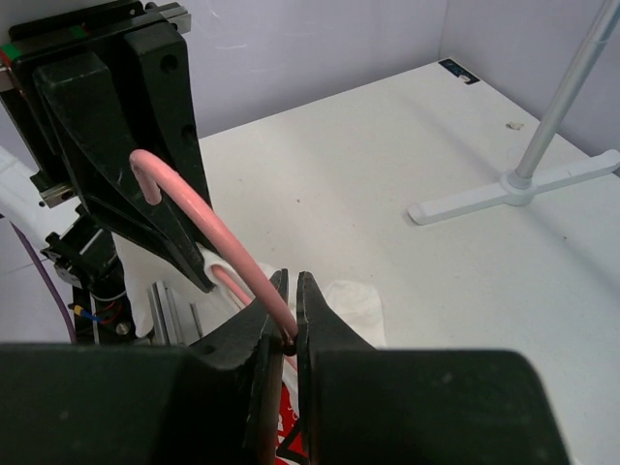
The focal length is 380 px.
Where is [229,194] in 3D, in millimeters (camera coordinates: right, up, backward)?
(-142, 77, -664)

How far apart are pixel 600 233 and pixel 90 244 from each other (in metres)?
0.697

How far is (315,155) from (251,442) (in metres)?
0.671

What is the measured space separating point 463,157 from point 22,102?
0.657 m

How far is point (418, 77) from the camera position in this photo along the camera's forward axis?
0.839m

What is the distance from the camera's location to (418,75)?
0.844 m

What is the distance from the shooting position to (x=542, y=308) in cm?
49.1

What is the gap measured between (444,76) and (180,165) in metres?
0.814

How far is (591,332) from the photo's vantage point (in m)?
0.467

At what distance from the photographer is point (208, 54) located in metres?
0.685

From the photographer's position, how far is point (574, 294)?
0.500m

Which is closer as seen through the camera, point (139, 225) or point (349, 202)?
point (139, 225)

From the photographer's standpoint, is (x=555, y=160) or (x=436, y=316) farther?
(x=555, y=160)

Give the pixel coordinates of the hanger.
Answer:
[207,225]

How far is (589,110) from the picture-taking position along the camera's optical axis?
63.7 centimetres

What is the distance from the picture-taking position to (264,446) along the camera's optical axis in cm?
7.4

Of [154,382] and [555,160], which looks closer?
[154,382]

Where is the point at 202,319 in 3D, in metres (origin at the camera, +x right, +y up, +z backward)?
(-0.148, -0.111, -0.521)
